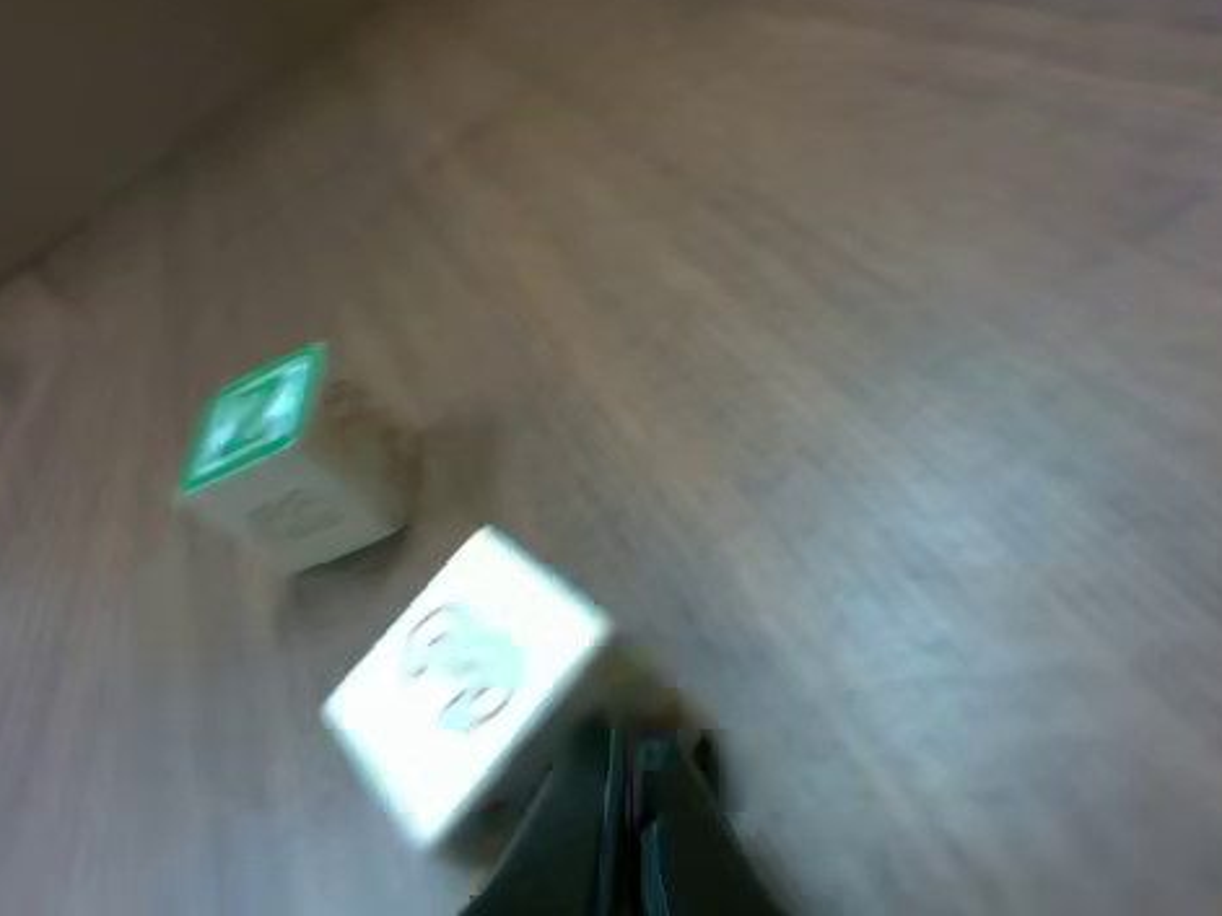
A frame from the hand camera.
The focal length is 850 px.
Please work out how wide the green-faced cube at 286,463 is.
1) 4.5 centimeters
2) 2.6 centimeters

1

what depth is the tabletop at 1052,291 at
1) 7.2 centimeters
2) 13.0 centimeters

2

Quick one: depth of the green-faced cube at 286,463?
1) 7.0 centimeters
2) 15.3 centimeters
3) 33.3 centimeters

2

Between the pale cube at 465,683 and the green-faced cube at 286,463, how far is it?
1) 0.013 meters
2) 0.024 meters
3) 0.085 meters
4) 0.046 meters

3

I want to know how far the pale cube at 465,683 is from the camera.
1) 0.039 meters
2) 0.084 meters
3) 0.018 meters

2

